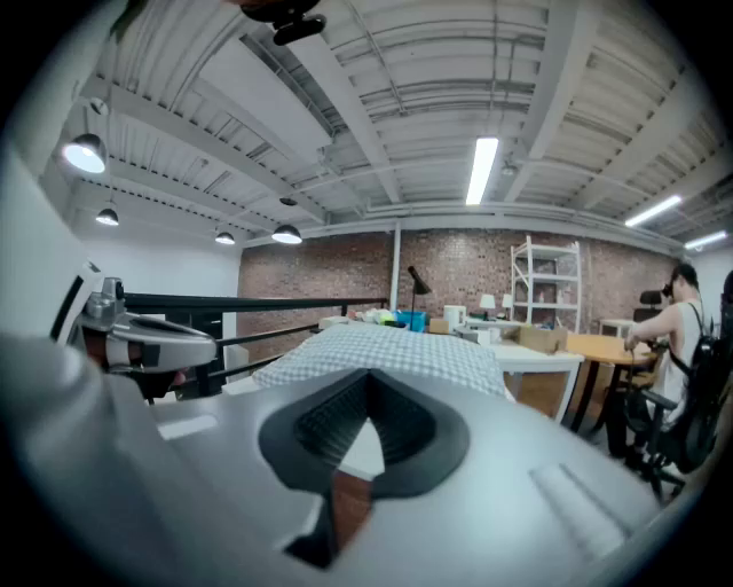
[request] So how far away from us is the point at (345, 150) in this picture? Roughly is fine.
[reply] Its depth is about 2.0 m.
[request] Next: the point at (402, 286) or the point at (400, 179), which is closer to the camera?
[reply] The nearer one is the point at (400, 179).
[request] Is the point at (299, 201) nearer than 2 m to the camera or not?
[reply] No
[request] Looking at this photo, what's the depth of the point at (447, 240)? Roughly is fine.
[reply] That's 3.0 m.
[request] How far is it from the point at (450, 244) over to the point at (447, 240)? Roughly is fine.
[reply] Close to 0.1 m.
